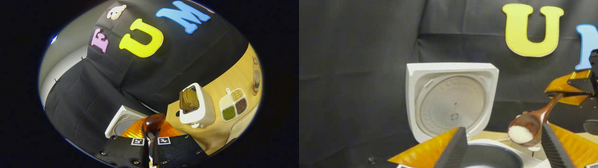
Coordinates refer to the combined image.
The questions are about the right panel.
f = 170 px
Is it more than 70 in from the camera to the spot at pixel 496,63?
No
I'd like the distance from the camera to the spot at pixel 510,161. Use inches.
16.5 in
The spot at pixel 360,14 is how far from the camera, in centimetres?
65.5 cm
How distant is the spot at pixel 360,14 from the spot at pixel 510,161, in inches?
34.4 in
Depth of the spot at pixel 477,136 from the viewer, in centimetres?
87.1 cm
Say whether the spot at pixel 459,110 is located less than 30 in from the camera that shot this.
Yes
